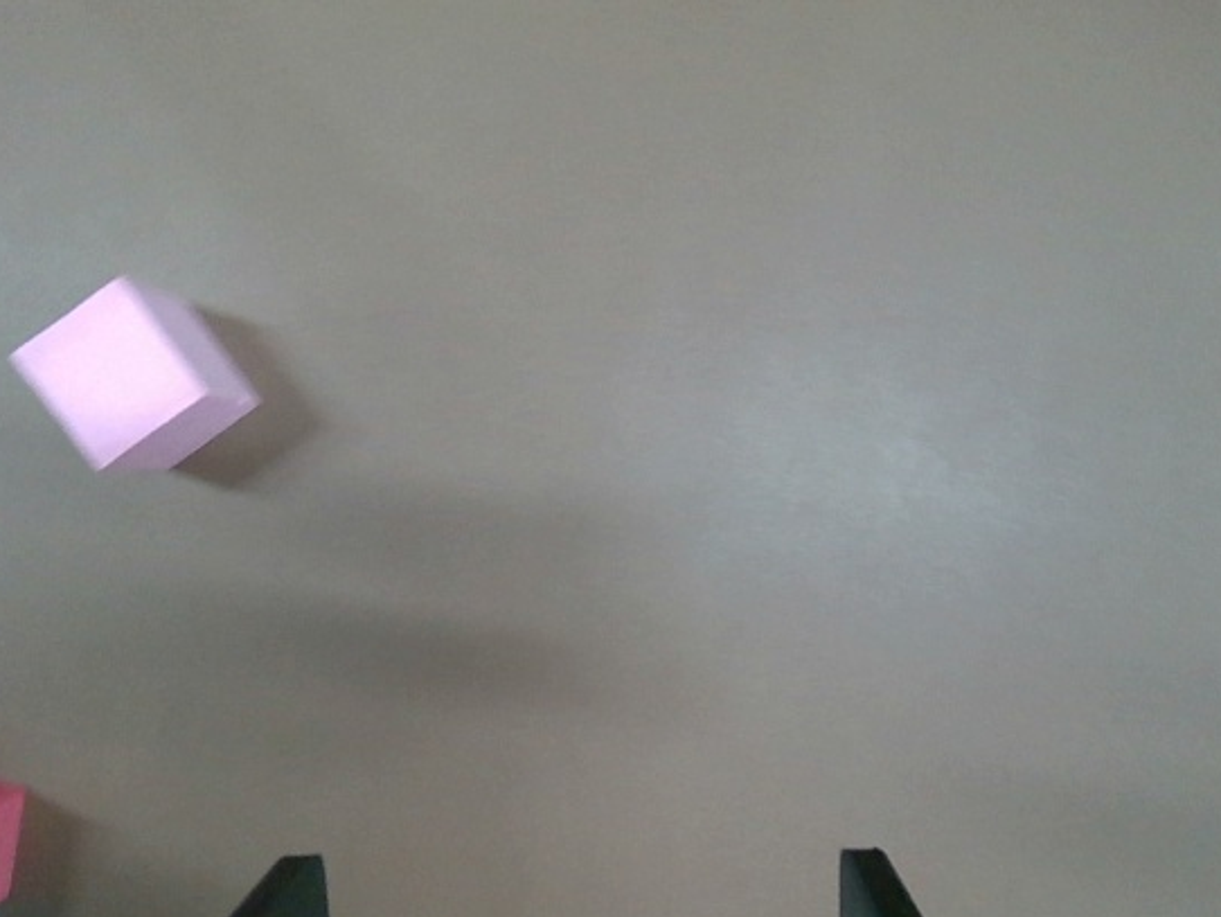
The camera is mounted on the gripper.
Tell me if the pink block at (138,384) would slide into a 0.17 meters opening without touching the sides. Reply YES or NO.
YES
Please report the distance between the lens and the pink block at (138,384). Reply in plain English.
Looks like 0.378 meters.
